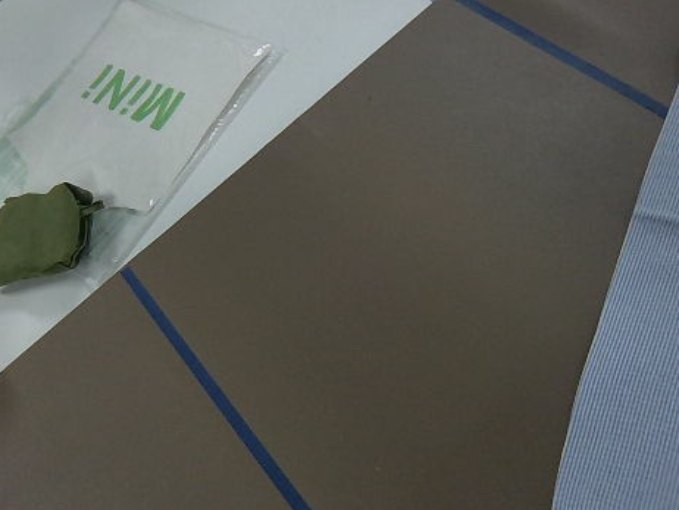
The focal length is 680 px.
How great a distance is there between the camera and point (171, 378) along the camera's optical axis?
1.782 feet

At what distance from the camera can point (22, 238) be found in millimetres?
758

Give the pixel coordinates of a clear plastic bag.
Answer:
(143,105)

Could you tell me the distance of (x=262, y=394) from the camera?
20.18 inches

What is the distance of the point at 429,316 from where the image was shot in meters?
0.504

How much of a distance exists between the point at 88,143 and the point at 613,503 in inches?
28.33

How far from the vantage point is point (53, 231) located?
2.446 feet

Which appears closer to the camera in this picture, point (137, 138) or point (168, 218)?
point (168, 218)

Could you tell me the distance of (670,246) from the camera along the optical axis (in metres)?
0.475

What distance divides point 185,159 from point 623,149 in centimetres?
48.2

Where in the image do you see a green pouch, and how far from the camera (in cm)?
(33, 235), 75.4 cm

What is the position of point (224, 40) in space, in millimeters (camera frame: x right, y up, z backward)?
(-146, 271, -880)

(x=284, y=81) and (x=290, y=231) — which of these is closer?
(x=290, y=231)

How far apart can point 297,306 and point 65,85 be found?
1.889 ft

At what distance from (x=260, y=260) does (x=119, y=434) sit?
6.95 inches

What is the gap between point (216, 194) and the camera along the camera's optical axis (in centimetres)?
62.2

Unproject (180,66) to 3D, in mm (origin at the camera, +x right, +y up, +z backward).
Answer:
(-202, 238, -880)

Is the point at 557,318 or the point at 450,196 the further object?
the point at 450,196

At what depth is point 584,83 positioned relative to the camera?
0.564 m
